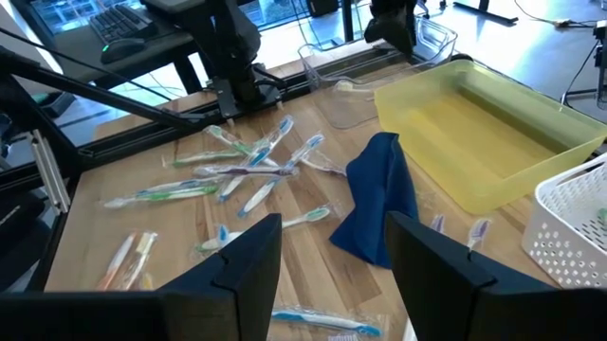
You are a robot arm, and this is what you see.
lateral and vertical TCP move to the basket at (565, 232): Right 21.3 centimetres; down 8.9 centimetres.
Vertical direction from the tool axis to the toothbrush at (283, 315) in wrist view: Down.
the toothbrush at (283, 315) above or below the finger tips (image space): Below.
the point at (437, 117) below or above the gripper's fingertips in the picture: Above.
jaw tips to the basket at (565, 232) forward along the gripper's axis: 13.5 centimetres.
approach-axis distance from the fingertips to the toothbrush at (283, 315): 15.4 centimetres.
